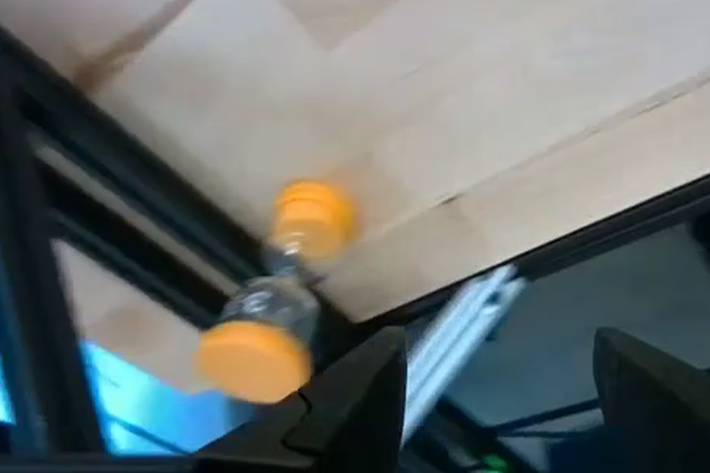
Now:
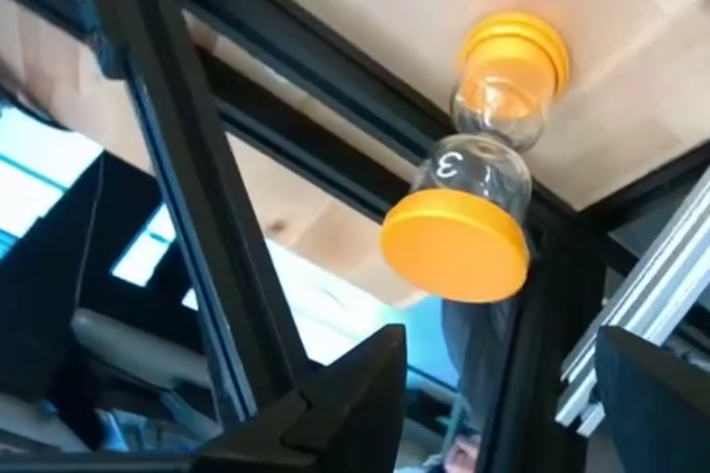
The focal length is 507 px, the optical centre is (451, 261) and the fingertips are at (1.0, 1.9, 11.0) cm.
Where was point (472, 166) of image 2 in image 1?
[274, 304]
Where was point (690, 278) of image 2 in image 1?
[434, 380]
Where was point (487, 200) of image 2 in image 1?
[284, 330]
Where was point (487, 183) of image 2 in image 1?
[285, 317]
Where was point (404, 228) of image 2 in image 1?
[216, 351]
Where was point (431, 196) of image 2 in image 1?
[240, 328]
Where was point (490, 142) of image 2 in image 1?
[290, 286]
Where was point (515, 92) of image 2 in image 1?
[313, 244]
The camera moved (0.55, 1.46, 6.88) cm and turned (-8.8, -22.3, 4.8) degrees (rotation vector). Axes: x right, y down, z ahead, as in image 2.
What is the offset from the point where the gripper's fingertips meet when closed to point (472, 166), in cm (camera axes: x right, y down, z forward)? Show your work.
Same point in image 1: (274, 304)
Lens distortion: small
Without the rotation = (274, 304) rotated by (8.8, 22.3, -4.8) degrees = (479, 231)
Shift in y = 231 - 166 = 65 px
Pixels from centre = 231 - 261 = -30 px
Depth = (focal length · move down - pixels from centre · move ahead) / shift = (507 · 1.46 - (-30) · 6.88) / 65 = (740.22 - (-206.4)) / 65 = 946.62 / 65 = 14.6 cm
Right of the camera = (x - centre x) · depth / focal length = (472 - 451) · 14.6 / 507 = 0.6 cm
Down from the camera = (y - centre y) · depth / focal length = (166 - 261) · 14.6 / 507 = -2.7 cm
Offset = (right, down, depth) - fingertips = (0.6, -2.7, 14.6) - (1.0, 1.9, 11.0) = (-0.4, -4.6, 3.6) cm
Between the fingers? no
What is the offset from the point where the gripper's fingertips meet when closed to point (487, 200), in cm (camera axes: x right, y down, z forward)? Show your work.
Same point in image 1: (284, 330)
Lens distortion: small
Without the rotation = (284, 330) rotated by (8.8, 22.3, -4.8) degrees = (491, 254)
Shift in y = 254 - 200 = 54 px
Pixels from centre = 254 - 261 = -7 px
Depth = (focal length · move down - pixels from centre · move ahead) / shift = (507 · 1.46 - (-7) · 6.88) / 54 = (740.22 - (-48.16)) / 54 = 788.38 / 54 = 14.6 cm
Right of the camera = (x - centre x) · depth / focal length = (487 - 451) · 14.6 / 507 = 1.0 cm
Down from the camera = (y - centre y) · depth / focal length = (200 - 261) · 14.6 / 507 = -1.8 cm
Offset = (right, down, depth) - fingertips = (1.0, -1.8, 14.6) - (1.0, 1.9, 11.0) = (0.0, -3.7, 3.6) cm
Between the fingers? no
